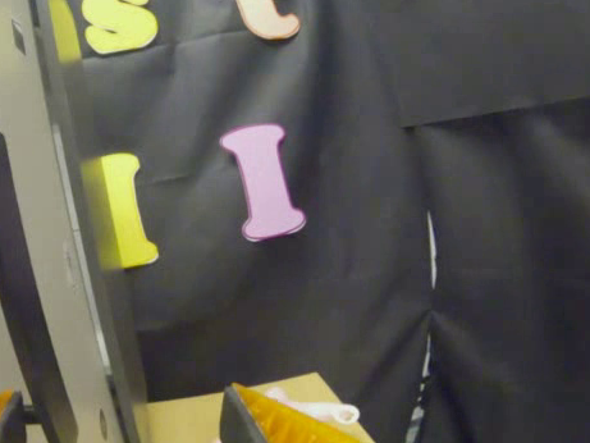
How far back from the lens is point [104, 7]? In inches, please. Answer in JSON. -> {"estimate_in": 23.0}
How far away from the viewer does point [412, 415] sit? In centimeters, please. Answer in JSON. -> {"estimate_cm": 78.8}
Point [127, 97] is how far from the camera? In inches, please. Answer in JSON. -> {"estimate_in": 23.7}
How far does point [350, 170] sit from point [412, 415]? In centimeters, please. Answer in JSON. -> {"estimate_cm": 58.6}
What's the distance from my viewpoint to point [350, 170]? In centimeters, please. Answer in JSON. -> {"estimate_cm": 68.5}
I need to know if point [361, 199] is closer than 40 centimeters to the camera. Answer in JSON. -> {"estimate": false}
